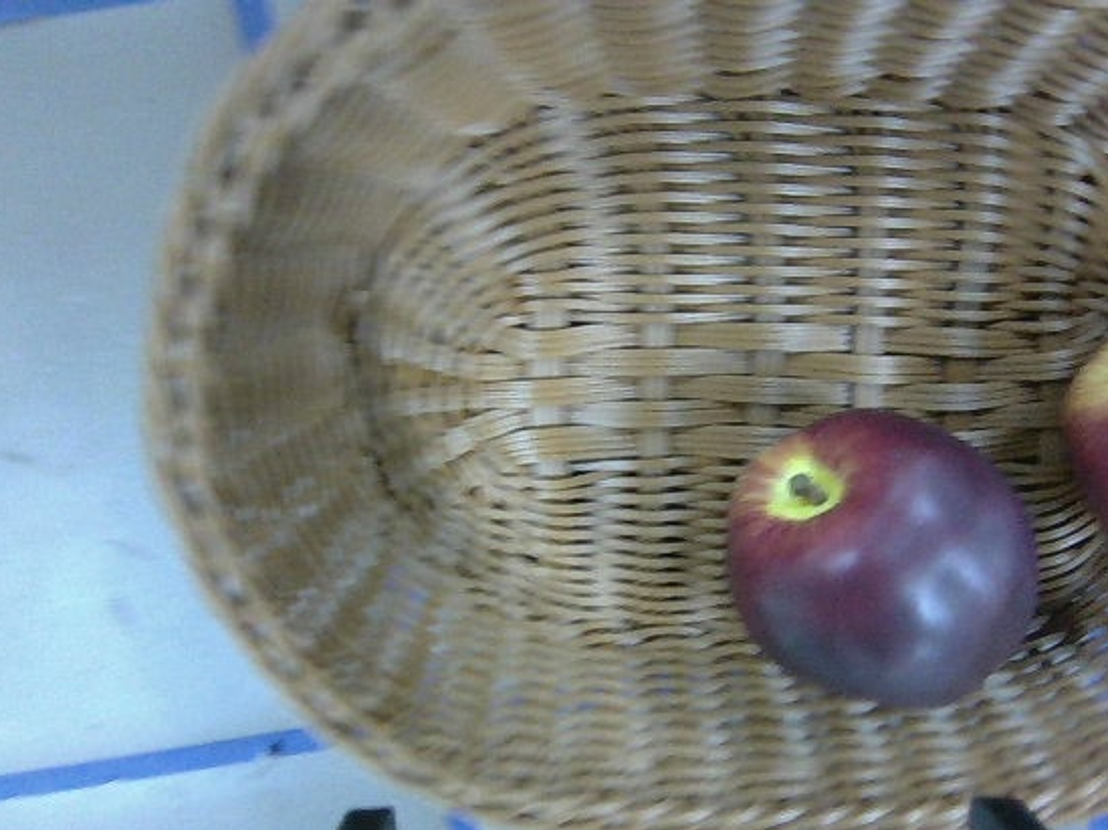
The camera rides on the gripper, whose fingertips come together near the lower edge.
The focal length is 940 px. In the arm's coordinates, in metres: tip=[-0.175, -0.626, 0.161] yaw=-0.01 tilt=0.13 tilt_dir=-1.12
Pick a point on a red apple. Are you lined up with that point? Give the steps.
Red apple: pixel (882, 556)
Spot straight below the gripper: (622, 575)
Gap right in the picture ≈ 0.063 m
Gap up in the picture ≈ 0.022 m
Picture right, in the arm's axes = (cos(yaw), sin(yaw)) = (cos(-0.01), sin(-0.01)) = (1.000, -0.010)
Picture up, in the arm's axes = (-sin(yaw), cos(yaw)) = (0.010, 1.000)
Move = gap right × picture right + gap up × picture up = 0.063 × (1.000, -0.010) + 0.022 × (0.010, 1.000) = (0.063, 0.021) m
New position = tip + move = (-0.175, -0.626) + (0.063, 0.021) = (-0.112, -0.605) m
Distance to move = √(0.063² + 0.021²) = 0.066 m
Lined up (within 0.02 m)? 0.066 ≥ 0.02, so no
